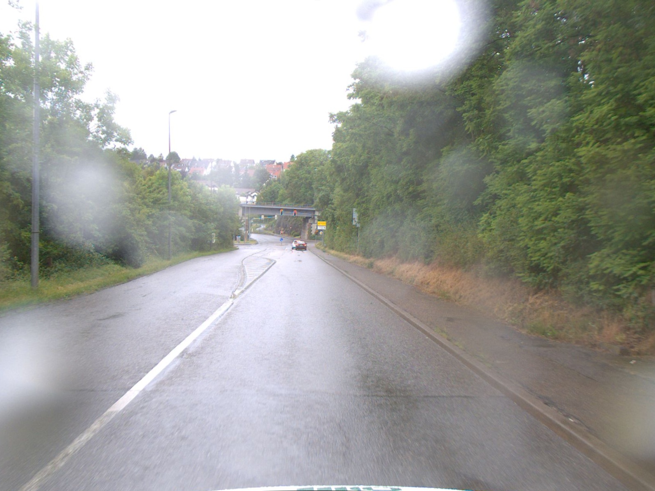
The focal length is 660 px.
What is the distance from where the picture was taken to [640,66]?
37.6 ft

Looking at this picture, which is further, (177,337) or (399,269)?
(399,269)

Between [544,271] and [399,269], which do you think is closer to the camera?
[544,271]

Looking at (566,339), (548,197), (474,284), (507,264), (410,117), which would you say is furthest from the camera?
(410,117)

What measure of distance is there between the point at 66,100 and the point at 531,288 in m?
17.3

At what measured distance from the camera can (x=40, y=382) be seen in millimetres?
7078

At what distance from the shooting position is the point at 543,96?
15248mm

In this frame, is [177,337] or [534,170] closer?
[177,337]

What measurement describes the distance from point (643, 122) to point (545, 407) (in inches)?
272

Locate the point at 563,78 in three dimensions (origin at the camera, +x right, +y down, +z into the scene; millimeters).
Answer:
(5278, -3563, 14859)

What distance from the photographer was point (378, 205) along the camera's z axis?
39.2 m

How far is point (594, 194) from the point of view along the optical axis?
11.5m

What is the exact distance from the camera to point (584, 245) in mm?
12189

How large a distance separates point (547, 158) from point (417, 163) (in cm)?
1728

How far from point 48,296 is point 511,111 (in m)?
12.3

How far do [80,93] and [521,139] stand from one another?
602 inches

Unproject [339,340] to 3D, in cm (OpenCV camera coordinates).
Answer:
(19, 140, 1021)

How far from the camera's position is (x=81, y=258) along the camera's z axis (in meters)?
29.1

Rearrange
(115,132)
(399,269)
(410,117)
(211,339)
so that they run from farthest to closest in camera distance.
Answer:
1. (399,269)
2. (410,117)
3. (115,132)
4. (211,339)

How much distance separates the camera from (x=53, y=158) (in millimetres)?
20716

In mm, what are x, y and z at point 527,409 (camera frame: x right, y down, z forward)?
(1873, 1462, 6239)

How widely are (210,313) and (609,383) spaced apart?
26.9 ft

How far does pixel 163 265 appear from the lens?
36.9 meters
